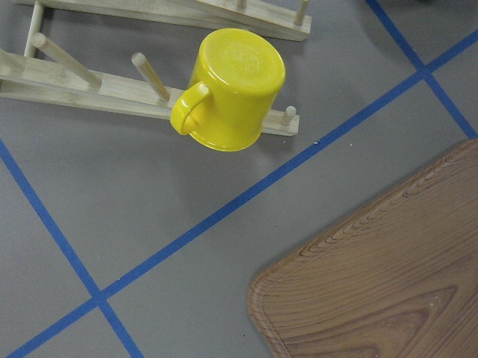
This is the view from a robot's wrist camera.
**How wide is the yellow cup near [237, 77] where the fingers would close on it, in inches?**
2.4in

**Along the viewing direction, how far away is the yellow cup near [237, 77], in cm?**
24.1cm

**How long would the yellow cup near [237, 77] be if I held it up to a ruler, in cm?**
9.3cm

